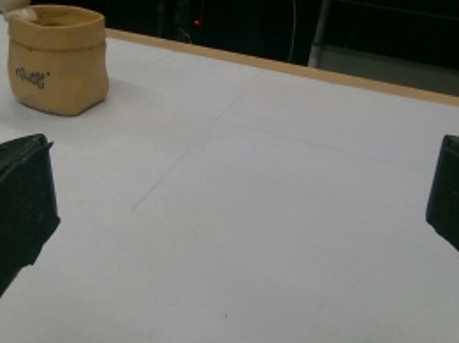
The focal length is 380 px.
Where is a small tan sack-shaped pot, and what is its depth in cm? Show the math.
Pixel: (57, 74)
Opposite edges: (7, 60), (104, 60)
Size in pixels = 104 - 7 = 97 px
Real size: about 8.0 cm
Depth = focal length * real size / size in pixels = 380 * 8.0 / 97 = 31.3 cm
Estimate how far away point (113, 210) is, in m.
0.228
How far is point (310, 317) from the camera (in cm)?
17.4
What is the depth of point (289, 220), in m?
0.230
